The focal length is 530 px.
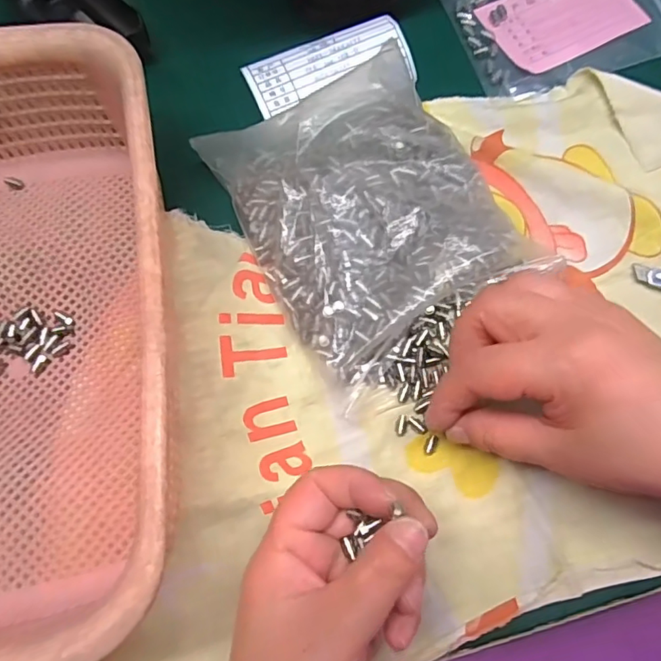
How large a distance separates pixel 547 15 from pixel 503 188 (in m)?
0.14

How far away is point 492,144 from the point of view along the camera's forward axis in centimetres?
32.1

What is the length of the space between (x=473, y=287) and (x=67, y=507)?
9.18 inches

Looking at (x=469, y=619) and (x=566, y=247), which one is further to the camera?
(x=566, y=247)

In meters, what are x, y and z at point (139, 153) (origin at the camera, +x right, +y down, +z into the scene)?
(-0.085, -0.079, 0.249)

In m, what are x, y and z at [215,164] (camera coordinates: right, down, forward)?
(-0.067, -0.098, 0.326)

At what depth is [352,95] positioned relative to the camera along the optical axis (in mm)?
286

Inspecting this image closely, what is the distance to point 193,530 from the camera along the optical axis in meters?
0.27

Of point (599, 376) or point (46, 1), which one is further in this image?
point (46, 1)

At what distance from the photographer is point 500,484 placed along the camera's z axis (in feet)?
0.83

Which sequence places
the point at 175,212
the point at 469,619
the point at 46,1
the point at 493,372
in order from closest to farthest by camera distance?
1. the point at 493,372
2. the point at 469,619
3. the point at 175,212
4. the point at 46,1

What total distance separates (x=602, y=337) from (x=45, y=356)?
0.28 meters

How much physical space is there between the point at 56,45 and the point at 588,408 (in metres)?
0.30

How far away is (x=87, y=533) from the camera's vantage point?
256 millimetres

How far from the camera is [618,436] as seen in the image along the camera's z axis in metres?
0.19

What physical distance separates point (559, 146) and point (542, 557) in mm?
238

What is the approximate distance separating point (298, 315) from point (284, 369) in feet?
0.10

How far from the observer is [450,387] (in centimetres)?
22.8

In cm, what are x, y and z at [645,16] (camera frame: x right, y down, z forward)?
(21.1, -21.0, 34.5)

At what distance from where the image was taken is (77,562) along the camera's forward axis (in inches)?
9.95

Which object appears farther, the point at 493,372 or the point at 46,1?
the point at 46,1

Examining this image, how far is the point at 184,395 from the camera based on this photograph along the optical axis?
29.3 centimetres

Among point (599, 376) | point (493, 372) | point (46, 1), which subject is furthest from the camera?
point (46, 1)
